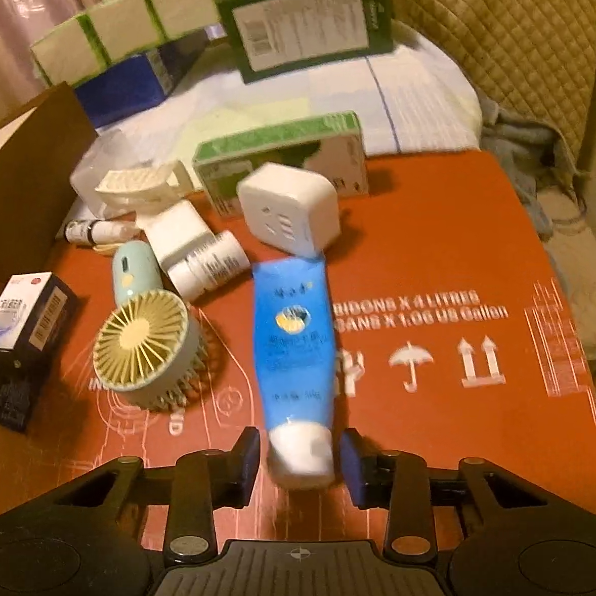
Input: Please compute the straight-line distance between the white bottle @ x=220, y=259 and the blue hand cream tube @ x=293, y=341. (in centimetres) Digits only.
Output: 7.3
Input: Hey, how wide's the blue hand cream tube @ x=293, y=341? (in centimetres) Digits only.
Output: 3.7
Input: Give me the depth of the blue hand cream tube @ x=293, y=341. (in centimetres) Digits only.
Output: 19.5
